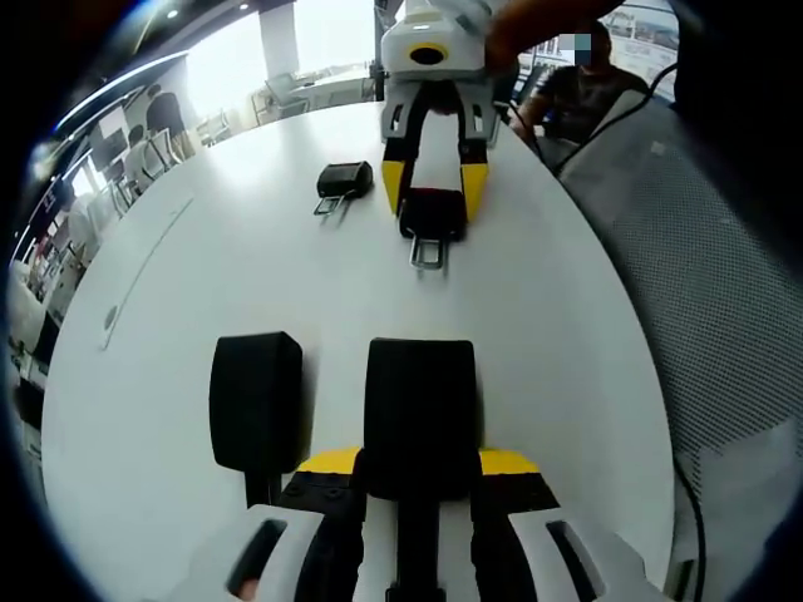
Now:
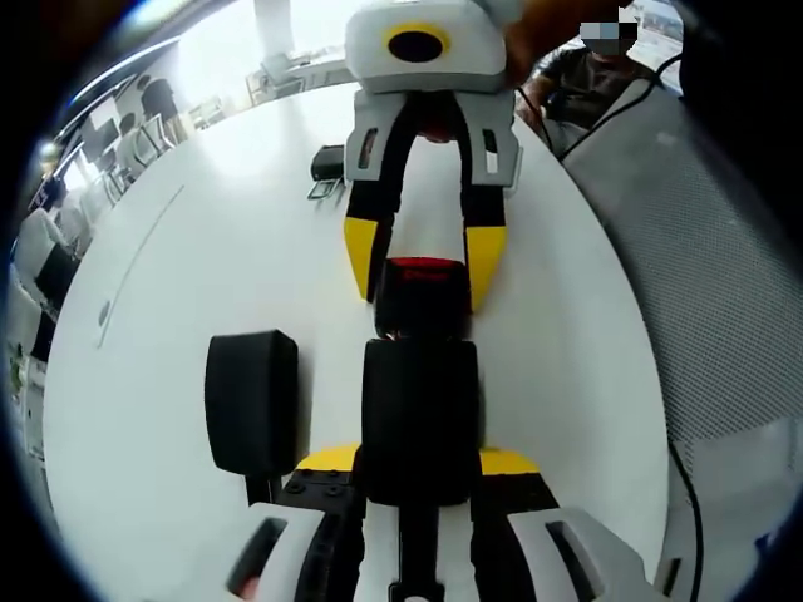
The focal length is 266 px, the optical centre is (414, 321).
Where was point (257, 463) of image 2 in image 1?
[259, 458]
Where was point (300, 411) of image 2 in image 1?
[302, 413]
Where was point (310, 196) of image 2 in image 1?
[316, 211]
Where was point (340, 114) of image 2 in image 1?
[343, 135]
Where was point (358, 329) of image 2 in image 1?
[361, 334]
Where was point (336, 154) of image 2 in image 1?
[341, 173]
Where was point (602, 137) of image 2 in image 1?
[594, 149]
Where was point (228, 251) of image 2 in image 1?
[236, 261]
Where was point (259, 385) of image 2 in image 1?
[263, 383]
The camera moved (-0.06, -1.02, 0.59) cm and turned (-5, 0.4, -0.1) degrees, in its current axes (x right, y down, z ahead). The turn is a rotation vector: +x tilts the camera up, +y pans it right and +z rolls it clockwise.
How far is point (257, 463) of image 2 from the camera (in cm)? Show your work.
Match in image 1: (259, 458)
Lens distortion: too large to triangulate
Depth by eye ≈ 9.7 cm
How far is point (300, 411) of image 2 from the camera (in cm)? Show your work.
Match in image 1: (302, 413)
Lens distortion: too large to triangulate
Depth by eye ≈ 12.9 cm
